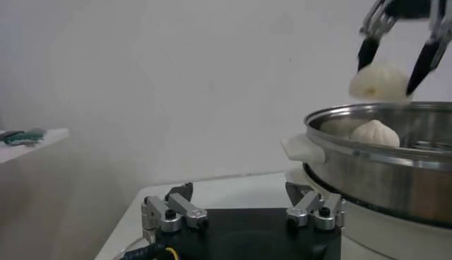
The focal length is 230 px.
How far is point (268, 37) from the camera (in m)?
0.607
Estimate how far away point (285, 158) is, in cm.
69.5
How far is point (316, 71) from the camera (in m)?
0.636
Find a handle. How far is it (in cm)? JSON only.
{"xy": [301, 150], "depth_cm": 30.6}
